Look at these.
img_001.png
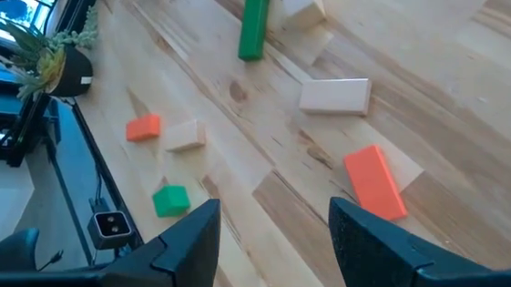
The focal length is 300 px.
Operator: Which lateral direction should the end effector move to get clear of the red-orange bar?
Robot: Left.
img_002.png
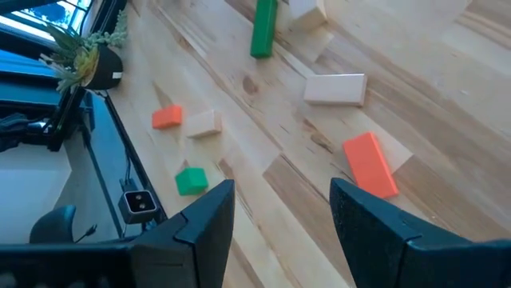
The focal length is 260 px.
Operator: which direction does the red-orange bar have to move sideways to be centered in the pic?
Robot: Left.
